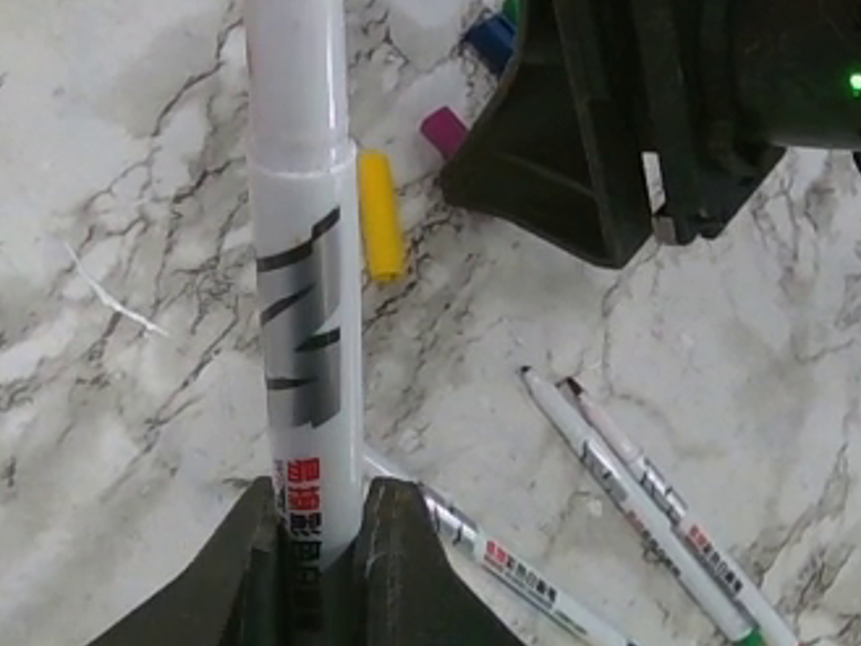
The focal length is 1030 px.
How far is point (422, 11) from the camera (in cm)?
37.3
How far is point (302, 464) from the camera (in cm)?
10.8
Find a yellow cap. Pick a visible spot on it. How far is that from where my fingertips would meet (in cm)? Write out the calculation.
Where the fingertips would meet: at (331, 505), depth ~ 14.9 cm
Yellow cap: at (380, 207), depth ~ 33.2 cm
Ahead = object depth - fingertip depth = 33.2 - 14.9 = 18.3 cm
Right of the fingertips ~ 0.7 cm
Down from the fingertips ~ -7.3 cm
Straight-line distance = sqrt(ahead**2 + right**2 + down**2) = sqrt(18.3**2 + 0.7**2 + (-7.3)**2) = 19.7 cm
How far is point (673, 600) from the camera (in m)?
0.358
